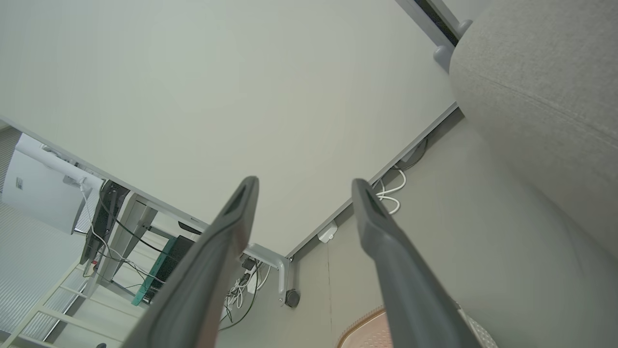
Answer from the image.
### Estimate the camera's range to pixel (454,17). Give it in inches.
Roughly 22.7 in.

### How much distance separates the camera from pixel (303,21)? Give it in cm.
Roughly 58.1 cm.

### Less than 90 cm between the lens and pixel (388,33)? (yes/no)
Yes.

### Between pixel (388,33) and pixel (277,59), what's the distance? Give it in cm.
Roughly 29.5 cm.

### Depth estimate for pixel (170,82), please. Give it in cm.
Roughly 65.5 cm.

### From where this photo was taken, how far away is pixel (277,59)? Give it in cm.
Roughly 62.7 cm.

